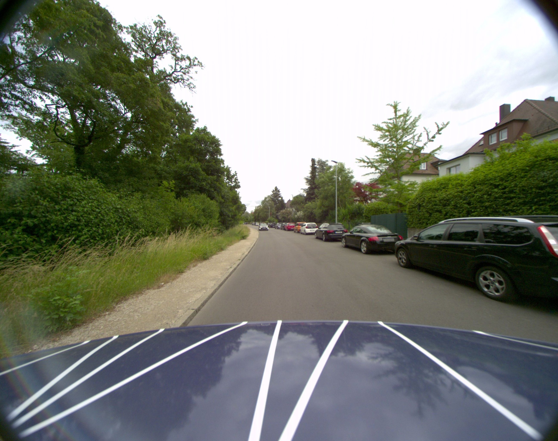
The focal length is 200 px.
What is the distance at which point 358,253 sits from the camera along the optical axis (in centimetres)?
1000

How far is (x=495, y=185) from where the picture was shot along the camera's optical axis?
263 inches

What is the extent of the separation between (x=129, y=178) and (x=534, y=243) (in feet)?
49.2

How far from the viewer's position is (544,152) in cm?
578

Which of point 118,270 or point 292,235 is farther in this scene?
point 292,235

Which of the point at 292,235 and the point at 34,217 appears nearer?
the point at 34,217

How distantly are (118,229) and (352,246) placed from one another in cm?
968

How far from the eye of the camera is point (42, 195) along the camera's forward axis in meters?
3.98

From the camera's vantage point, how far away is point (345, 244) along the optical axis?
1118cm

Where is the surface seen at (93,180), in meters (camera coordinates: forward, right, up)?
(8.99, -8.58, 1.93)

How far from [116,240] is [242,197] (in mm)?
33740

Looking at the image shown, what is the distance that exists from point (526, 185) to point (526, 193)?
14.9 inches

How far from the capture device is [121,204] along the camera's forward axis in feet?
22.1

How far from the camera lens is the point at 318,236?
17617mm

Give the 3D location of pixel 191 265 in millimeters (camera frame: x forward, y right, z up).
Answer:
(7076, -3191, -1543)

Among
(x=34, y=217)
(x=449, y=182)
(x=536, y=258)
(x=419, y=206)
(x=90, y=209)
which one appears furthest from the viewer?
(x=419, y=206)

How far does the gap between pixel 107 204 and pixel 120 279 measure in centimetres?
287

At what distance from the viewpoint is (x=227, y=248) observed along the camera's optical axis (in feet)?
40.2

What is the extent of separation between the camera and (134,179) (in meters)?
11.7

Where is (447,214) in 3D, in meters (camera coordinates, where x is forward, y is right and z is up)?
(8.45, 7.20, 0.37)

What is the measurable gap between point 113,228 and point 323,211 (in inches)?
1033

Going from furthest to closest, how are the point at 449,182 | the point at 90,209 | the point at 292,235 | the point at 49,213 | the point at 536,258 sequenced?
the point at 292,235 → the point at 449,182 → the point at 90,209 → the point at 49,213 → the point at 536,258

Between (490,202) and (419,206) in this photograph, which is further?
(419,206)
